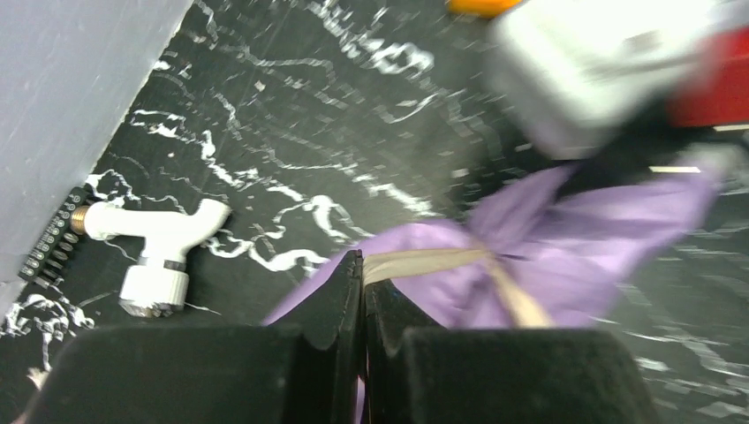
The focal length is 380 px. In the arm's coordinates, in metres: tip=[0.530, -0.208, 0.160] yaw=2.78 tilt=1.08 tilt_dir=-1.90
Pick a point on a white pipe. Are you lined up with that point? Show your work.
White pipe: pixel (172, 231)
Where the gripper would land if it went straight down: (374, 275)
Gap right in the image ≈ -0.138 m
Gap up in the image ≈ 0.028 m
Image right, in the arm's axes = (cos(yaw), sin(yaw)) = (cos(2.78), sin(2.78)) = (-0.935, 0.354)
Image up, in the arm's axes = (-sin(yaw), cos(yaw)) = (-0.354, -0.935)
Move = gap right × image right + gap up × image up = -0.138 × (-0.935, 0.354) + 0.028 × (-0.354, -0.935) = (0.119, -0.075) m
Goal = tip + move = (0.530, -0.208) + (0.119, -0.075) = (0.649, -0.283) m
Distance to move = √(0.119² + (-0.075)²) = 0.141 m
Lined up (within 0.02 m)? 0.141 ≥ 0.02, so no
